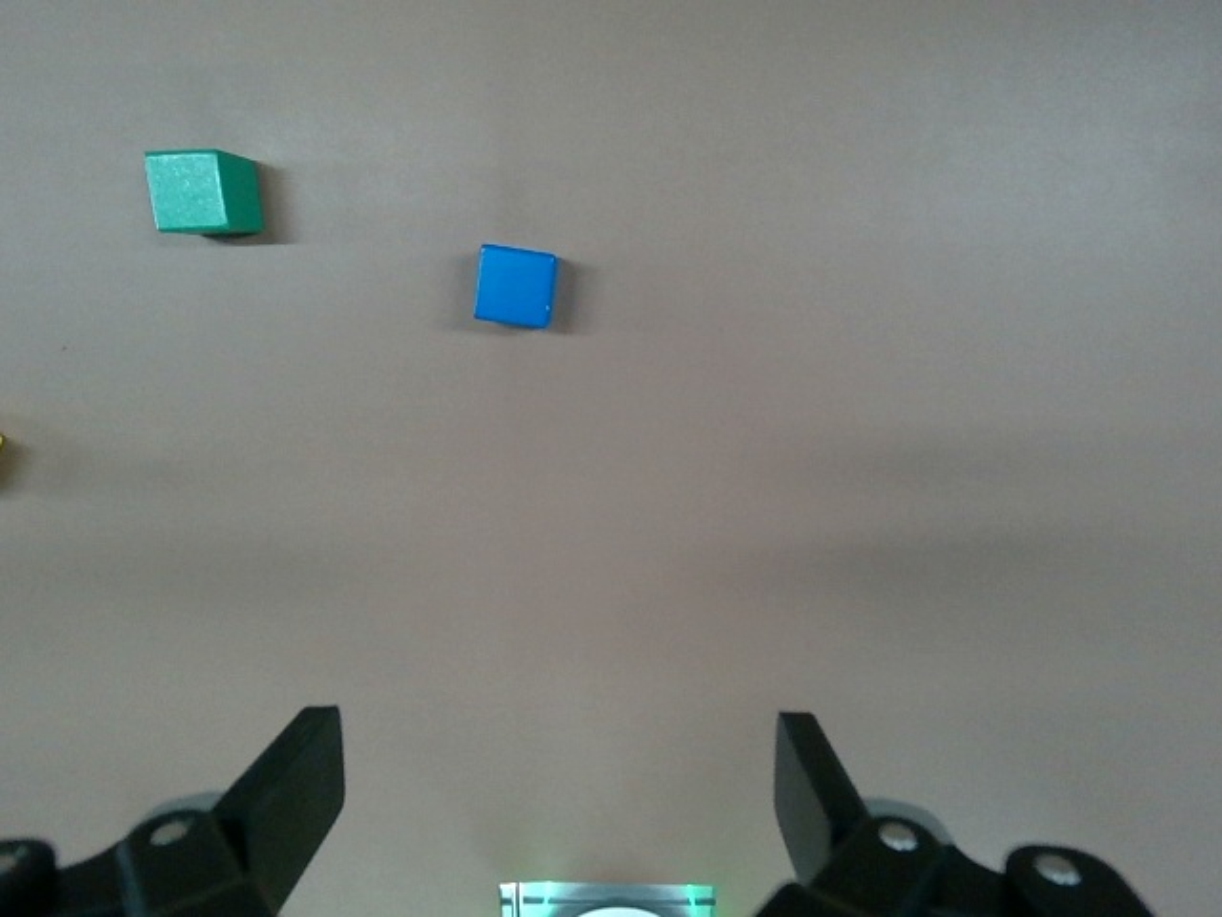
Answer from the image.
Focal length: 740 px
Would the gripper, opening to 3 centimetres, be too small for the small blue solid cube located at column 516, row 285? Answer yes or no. yes
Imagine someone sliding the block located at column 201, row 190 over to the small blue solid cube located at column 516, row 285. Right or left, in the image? right
